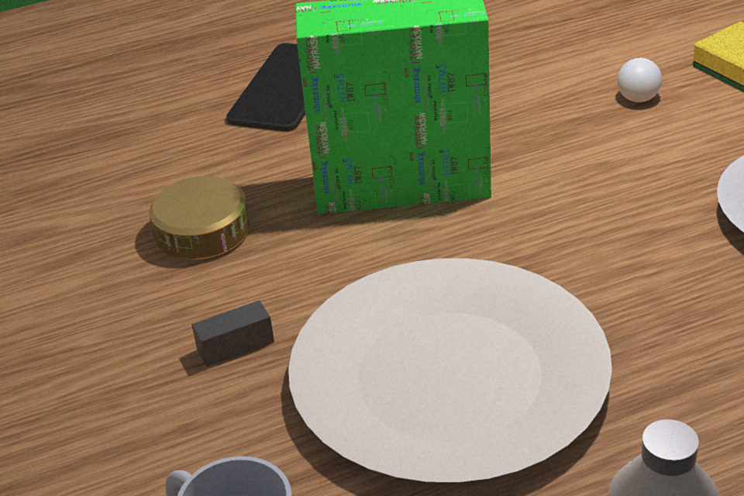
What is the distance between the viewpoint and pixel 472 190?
1146mm

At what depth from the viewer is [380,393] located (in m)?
0.963

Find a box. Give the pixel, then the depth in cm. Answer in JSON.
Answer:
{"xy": [395, 101], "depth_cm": 108.3}

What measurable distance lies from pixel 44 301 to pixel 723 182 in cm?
59.1

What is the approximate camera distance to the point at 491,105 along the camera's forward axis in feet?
4.181

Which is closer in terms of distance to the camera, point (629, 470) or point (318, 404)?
point (629, 470)

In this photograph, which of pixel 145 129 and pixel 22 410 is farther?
pixel 145 129

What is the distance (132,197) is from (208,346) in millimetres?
254

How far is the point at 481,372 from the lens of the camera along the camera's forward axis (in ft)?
3.194

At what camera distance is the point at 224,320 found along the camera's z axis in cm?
100.6

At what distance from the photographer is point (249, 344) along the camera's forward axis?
3.320 ft

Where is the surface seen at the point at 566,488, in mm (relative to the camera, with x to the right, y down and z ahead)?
(134, 166, 884)

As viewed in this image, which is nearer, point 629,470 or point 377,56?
point 629,470

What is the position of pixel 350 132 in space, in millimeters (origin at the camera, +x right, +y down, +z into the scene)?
(-18, -99, 1100)

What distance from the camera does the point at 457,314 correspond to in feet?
3.370

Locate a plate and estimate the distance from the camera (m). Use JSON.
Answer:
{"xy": [449, 370], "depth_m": 0.978}

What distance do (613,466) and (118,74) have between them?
2.405 ft

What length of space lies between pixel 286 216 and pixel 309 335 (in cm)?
18.3

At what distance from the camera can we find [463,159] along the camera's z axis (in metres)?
1.125
